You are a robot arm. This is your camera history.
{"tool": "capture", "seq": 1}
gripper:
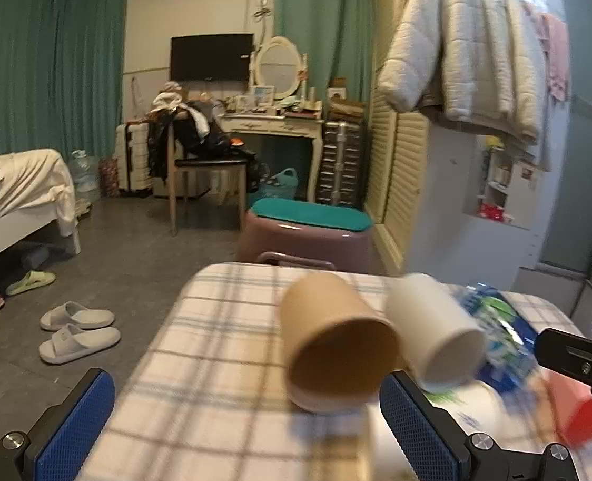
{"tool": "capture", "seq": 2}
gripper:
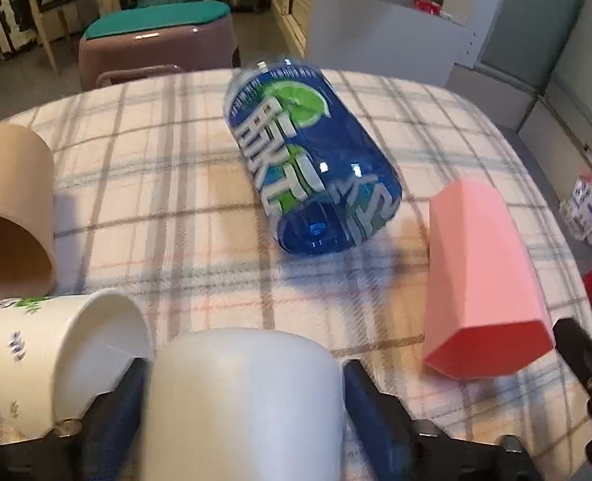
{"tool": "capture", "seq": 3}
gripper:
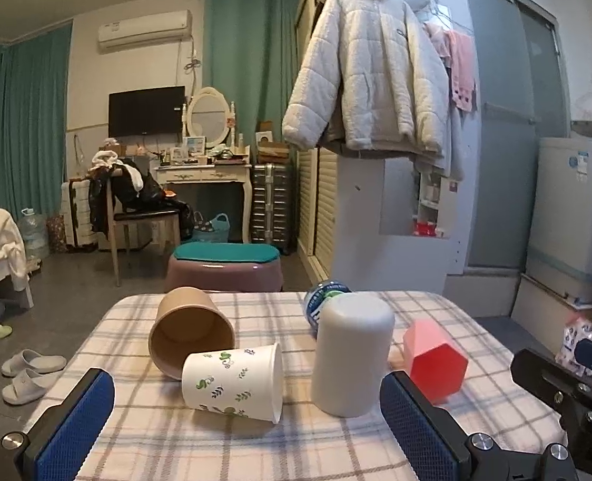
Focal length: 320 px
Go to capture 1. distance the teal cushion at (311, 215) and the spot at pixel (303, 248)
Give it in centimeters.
I get 11.5 cm.
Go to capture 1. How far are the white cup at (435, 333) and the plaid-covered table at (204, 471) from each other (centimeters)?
approx 16.9 cm
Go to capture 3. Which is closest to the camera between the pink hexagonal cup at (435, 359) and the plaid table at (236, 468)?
Closer: the plaid table
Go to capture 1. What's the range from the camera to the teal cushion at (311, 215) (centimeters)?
It's 82.9 cm away.
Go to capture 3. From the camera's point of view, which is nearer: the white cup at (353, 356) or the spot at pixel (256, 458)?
The spot at pixel (256, 458) is closer.
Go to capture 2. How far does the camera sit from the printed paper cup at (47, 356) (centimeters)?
Approximately 6.9 cm.
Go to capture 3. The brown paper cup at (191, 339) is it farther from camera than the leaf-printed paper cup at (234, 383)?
Yes.
